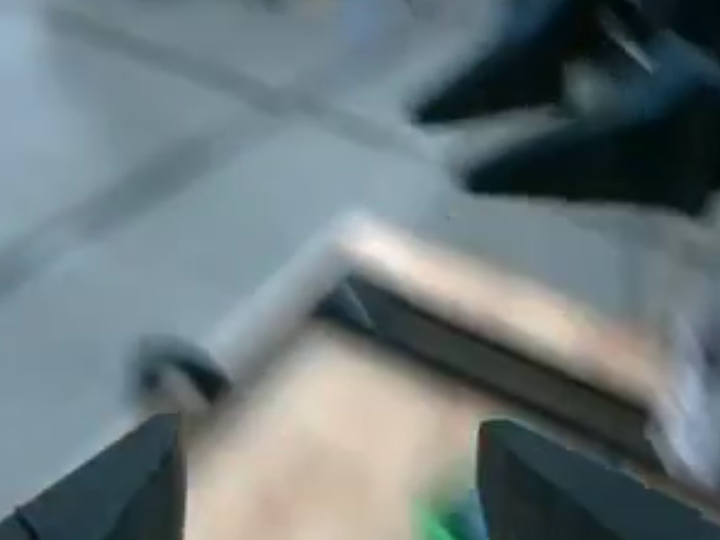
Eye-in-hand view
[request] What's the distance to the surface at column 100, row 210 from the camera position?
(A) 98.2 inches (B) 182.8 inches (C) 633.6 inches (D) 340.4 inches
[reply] (A) 98.2 inches
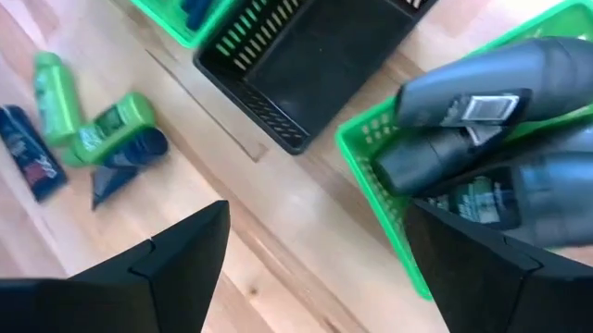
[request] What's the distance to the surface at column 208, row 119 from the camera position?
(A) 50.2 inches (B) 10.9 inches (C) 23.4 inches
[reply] (B) 10.9 inches
